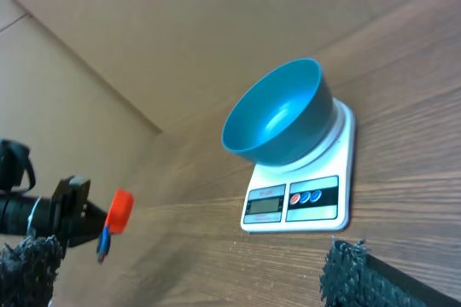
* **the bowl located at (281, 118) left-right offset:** Right by 5.4 inches.
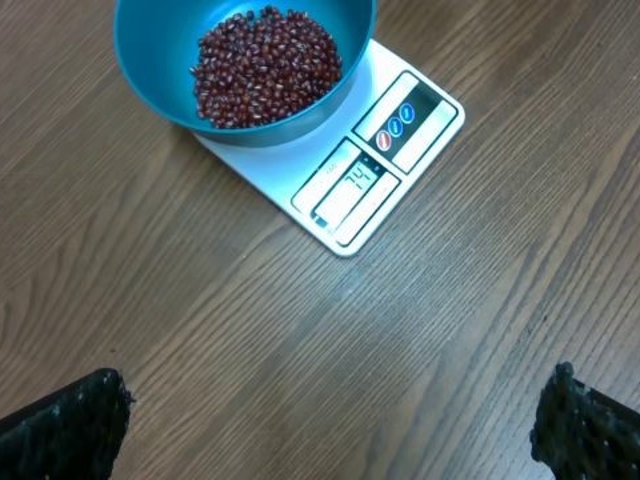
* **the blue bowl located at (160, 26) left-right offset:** Left by 5.0 inches.
